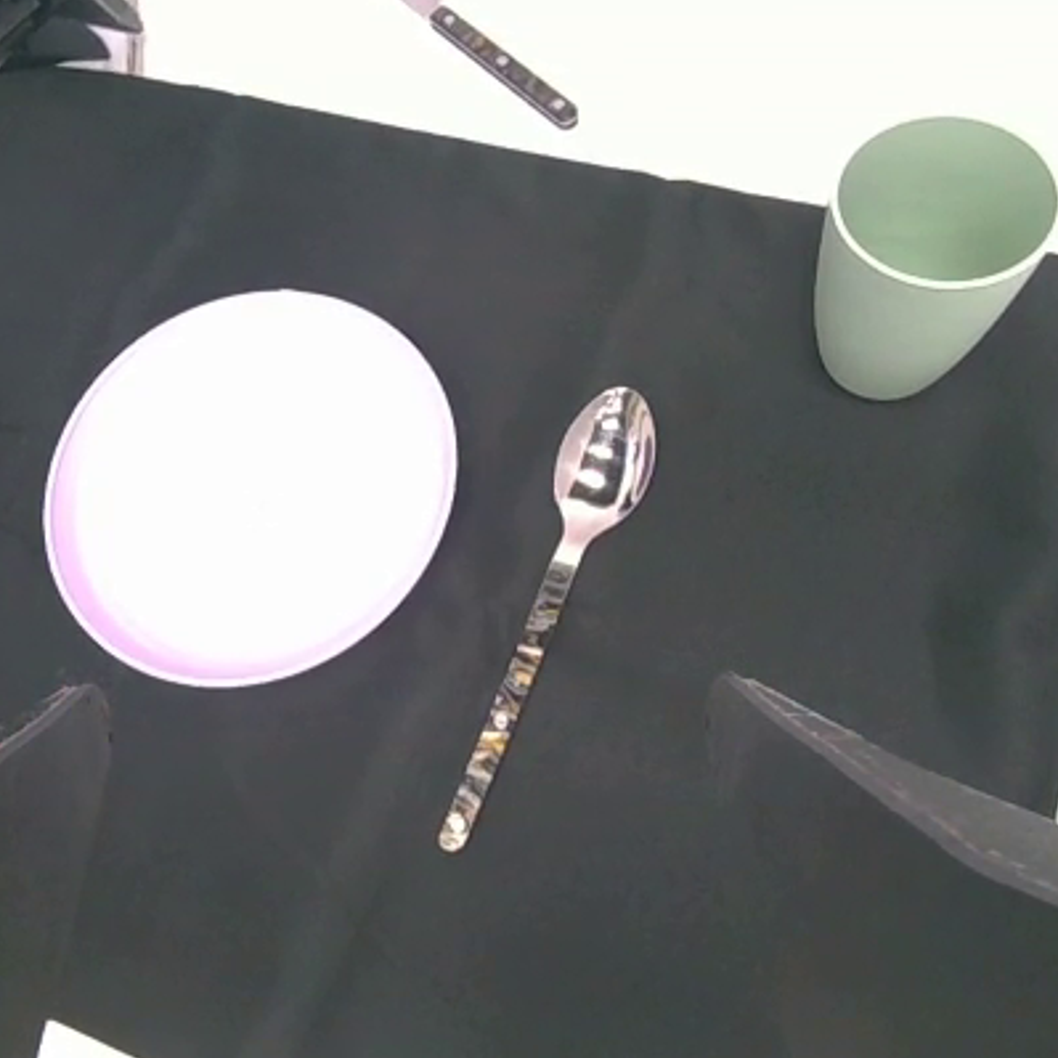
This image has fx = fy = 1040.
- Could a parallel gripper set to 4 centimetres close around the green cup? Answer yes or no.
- no
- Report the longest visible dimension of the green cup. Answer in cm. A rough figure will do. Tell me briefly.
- Somewhere around 11 centimetres.
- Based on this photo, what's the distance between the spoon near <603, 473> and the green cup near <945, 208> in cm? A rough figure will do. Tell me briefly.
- Around 17 centimetres, point to point.
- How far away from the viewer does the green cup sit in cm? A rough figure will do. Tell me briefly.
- That's 41 centimetres.
